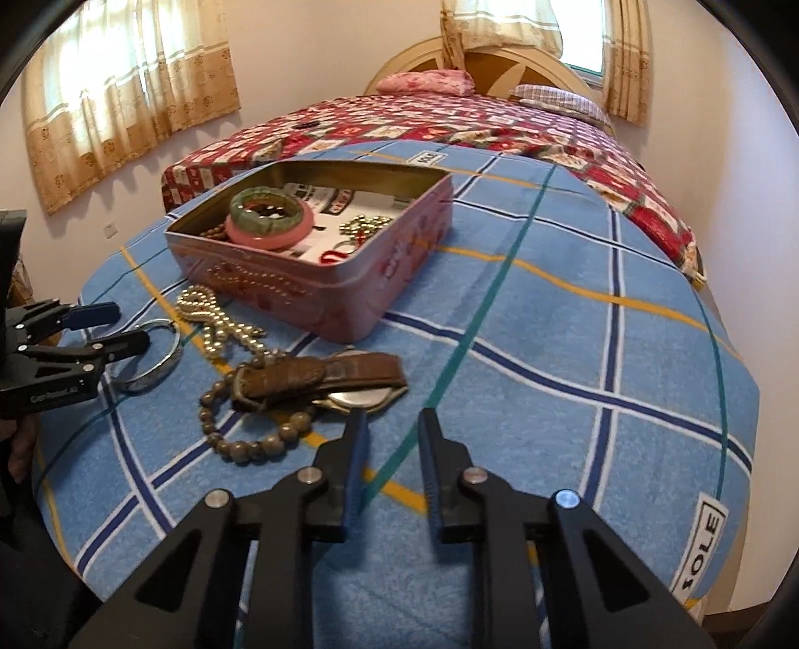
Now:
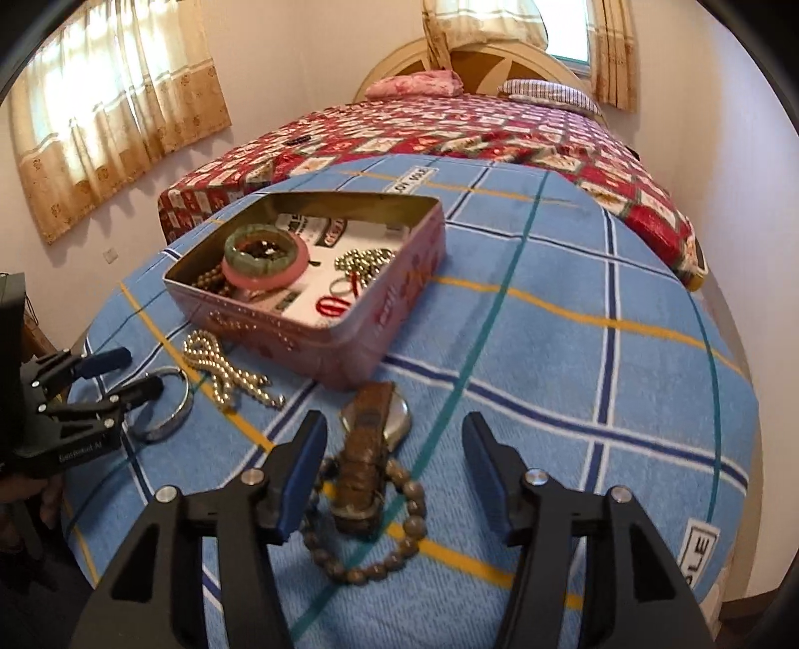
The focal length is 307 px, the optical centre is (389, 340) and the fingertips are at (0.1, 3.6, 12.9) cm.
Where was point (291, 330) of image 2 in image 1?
[295, 270]
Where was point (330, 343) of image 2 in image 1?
[333, 284]
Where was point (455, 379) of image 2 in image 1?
[460, 336]
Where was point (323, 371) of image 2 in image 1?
[323, 320]
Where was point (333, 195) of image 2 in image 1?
[343, 165]
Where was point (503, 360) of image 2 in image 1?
[508, 324]
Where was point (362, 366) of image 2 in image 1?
[363, 319]
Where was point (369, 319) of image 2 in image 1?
[376, 268]
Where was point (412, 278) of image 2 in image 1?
[418, 241]
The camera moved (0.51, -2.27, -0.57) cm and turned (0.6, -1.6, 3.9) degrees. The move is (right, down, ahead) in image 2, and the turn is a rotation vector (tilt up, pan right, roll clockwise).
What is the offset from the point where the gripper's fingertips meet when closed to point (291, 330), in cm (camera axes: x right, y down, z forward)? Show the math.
In image 1: (295, 270)
Lens distortion: small
Corrected for the turn = (295, 270) rotated by (-0.6, 1.6, -3.9) degrees = (300, 280)
Parallax in y = 280 - 330 = -50 px
Pixels from centre = 280 - 340 = -60 px
Depth = (focal length × move down - pixels from centre × move ahead) / parallax = (307 × (-2.27) - (-60) × (-0.57)) / (-50) = (-696.89 - 34.2) / (-50) = -731.09 / (-50) = 14.6 cm
Right of the camera = (x - centre x) × depth / focal length = (291 - 389) × 14.6 / 307 = -4.7 cm
Down from the camera = (y - centre y) × depth / focal length = (330 - 340) × 14.6 / 307 = -0.5 cm
From the fingertips = (right, down, depth) - fingertips = (-4.7, -0.5, 14.6) - (0.1, 3.6, 12.9) = (-4.8, -4.1, 1.7) cm
Would the fingertips close on that exact spot? no
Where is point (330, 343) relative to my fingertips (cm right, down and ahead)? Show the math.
In image 1: (333, 284)
Lens distortion: small
Corrected for the turn = (333, 284) rotated by (-0.6, 1.6, -3.9) degrees = (338, 291)
Parallax in y = 291 - 343 = -52 px
Pixels from centre = 291 - 340 = -49 px
Depth = (focal length × move down - pixels from centre × move ahead) / parallax = (307 × (-2.27) - (-49) × (-0.57)) / (-52) = (-696.89 - 27.93) / (-52) = -724.82 / (-52) = 13.9 cm
Right of the camera = (x - centre x) × depth / focal length = (330 - 389) × 13.9 / 307 = -2.7 cm
Down from the camera = (y - centre y) × depth / focal length = (343 - 340) × 13.9 / 307 = 0.1 cm
From the fingertips = (right, down, depth) - fingertips = (-2.7, 0.1, 13.9) - (0.1, 3.6, 12.9) = (-2.8, -3.5, 1.0) cm
Would the fingertips close on that exact spot? no
